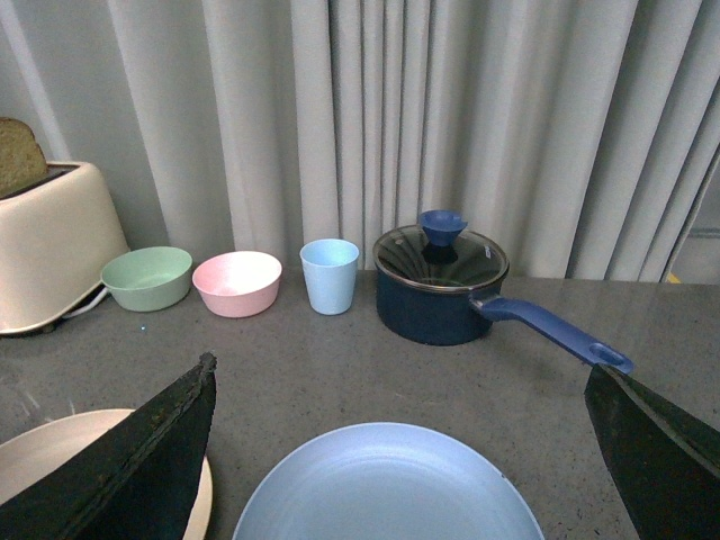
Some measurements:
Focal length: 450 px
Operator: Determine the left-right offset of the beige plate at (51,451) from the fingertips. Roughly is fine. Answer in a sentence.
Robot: My estimate is 274 mm left.
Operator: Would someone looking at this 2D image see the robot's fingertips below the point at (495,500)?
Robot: No.
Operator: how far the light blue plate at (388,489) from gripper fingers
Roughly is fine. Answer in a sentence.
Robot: The light blue plate at (388,489) is 309 mm away.
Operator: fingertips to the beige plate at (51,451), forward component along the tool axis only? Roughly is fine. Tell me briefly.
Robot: 177 mm more.
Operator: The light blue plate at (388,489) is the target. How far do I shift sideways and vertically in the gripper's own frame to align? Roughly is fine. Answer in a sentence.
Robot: The sideways and vertical offset from the gripper's axis to the light blue plate at (388,489) is 15 mm right and 267 mm down.
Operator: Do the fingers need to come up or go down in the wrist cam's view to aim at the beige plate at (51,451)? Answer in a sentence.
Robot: Move the hand down.
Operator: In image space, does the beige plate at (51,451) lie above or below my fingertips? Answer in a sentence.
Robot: The beige plate at (51,451) appears below the fingertips in the photo.
